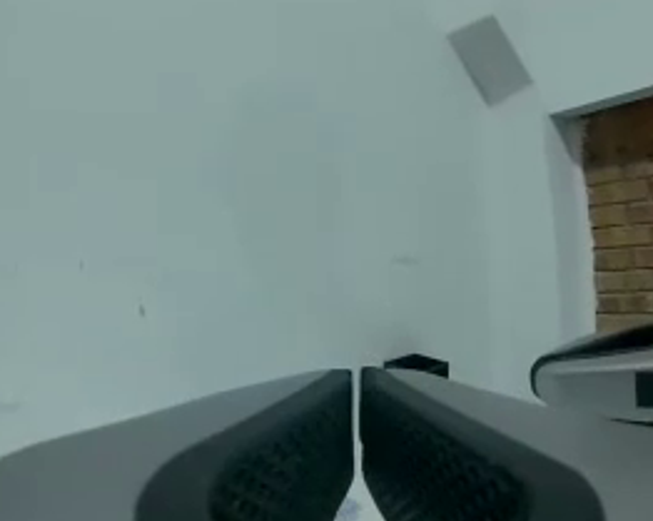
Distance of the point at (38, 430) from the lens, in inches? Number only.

16.0

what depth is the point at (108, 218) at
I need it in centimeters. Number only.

45.4

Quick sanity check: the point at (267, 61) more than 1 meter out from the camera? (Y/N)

N

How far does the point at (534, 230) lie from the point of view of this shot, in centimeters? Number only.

85.7

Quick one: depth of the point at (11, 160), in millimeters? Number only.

381

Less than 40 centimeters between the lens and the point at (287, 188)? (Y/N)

N

